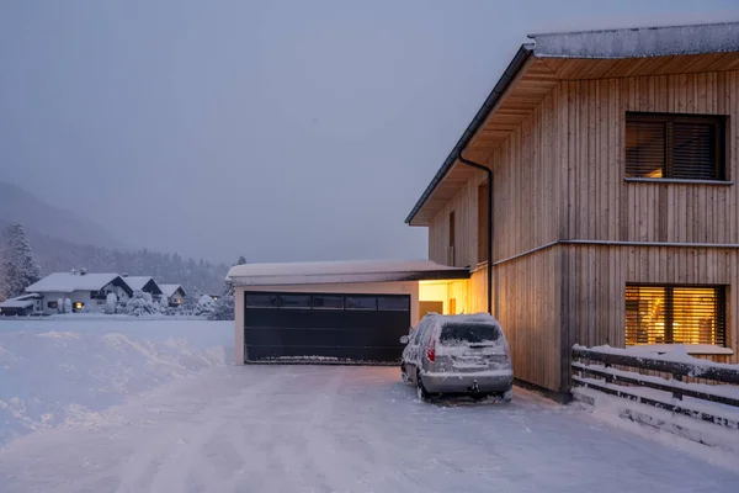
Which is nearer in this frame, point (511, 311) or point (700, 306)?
point (700, 306)

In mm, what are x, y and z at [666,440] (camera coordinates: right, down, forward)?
(3565, 2325, 7824)

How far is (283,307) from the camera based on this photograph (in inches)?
773

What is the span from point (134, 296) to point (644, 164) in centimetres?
7307

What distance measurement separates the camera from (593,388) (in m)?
10.4

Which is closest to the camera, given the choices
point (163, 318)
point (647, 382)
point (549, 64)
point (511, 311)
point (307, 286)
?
point (647, 382)

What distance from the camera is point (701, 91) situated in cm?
1167

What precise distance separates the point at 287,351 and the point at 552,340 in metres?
10.1

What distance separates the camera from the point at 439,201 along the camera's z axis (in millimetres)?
23641

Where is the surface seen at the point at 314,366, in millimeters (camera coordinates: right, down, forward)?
(-1629, 3570, 19406)

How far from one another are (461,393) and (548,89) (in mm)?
5602

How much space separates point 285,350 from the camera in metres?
19.6

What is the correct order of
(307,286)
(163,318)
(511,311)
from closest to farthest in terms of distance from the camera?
(511,311) → (307,286) → (163,318)

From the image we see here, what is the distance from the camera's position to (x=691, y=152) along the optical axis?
11781 mm

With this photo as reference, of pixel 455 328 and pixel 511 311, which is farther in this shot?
pixel 511 311

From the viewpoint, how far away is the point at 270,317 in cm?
1959

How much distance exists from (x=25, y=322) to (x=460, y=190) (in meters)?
42.1

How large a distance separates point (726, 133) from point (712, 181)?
3.17 ft

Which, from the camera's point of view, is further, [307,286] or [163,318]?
[163,318]

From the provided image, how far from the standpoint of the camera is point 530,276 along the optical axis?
1281 cm

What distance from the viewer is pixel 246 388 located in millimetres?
13562

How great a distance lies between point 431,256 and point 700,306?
16582mm

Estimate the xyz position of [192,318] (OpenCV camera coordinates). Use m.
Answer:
(-17.73, 7.23, 65.50)
